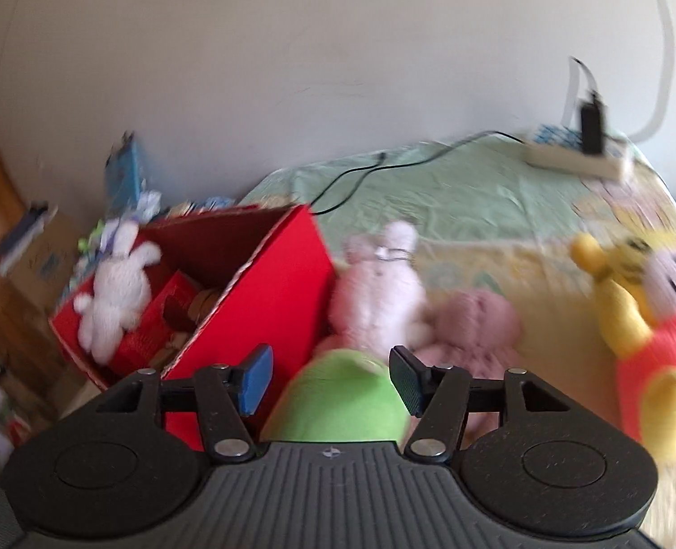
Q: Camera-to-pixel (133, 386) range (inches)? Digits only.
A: 2.8
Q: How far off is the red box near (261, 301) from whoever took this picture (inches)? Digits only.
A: 8.1
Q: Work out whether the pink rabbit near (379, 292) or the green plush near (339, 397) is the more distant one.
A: pink rabbit
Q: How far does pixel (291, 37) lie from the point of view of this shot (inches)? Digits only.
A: 19.8
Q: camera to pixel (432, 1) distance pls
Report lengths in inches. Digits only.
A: 15.1
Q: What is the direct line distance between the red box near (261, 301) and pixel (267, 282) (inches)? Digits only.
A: 0.5
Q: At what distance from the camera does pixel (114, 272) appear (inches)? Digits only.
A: 12.1
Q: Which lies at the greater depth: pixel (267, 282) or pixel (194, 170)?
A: pixel (194, 170)
